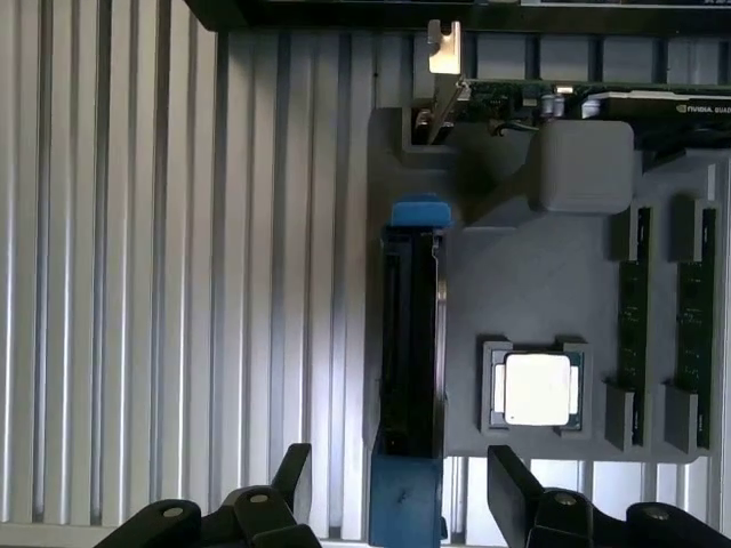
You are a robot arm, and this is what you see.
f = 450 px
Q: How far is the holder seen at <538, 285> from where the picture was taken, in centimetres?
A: 27.8 centimetres.
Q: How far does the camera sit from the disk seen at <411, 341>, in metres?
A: 0.131 metres.
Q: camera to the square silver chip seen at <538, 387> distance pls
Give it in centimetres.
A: 26.7 centimetres.
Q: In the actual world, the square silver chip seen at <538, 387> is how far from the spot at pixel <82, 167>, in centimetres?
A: 32.3 centimetres.
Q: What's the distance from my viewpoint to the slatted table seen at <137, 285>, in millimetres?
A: 294 millimetres.
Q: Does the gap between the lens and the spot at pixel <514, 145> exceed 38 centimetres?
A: No.
